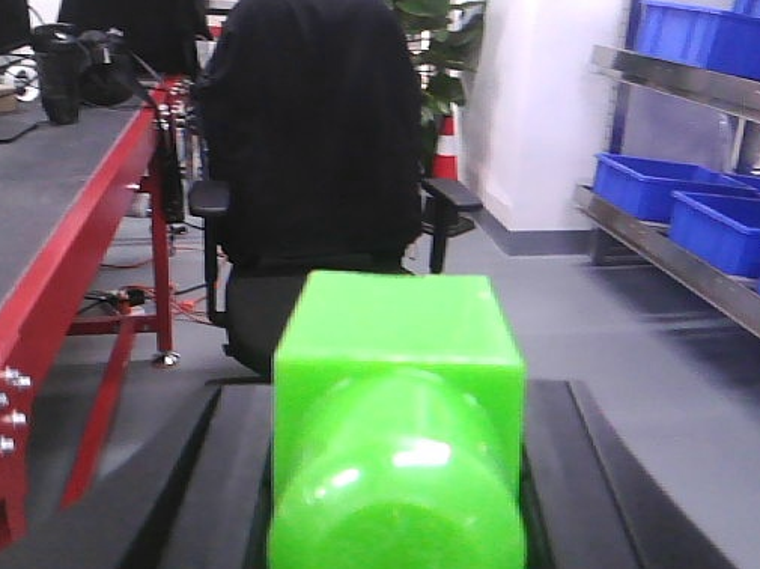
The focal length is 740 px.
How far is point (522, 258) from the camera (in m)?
3.124
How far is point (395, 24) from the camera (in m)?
1.902
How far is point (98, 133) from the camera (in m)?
1.639
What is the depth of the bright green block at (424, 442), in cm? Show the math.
True span ~ 3.0 cm
Opposite edges: (274, 442), (519, 442)
Span in pixels = 519 - 274 = 245 px
Depth = focal length * true span / span in pixels = 740 * 3.0 / 245 = 9.1 cm
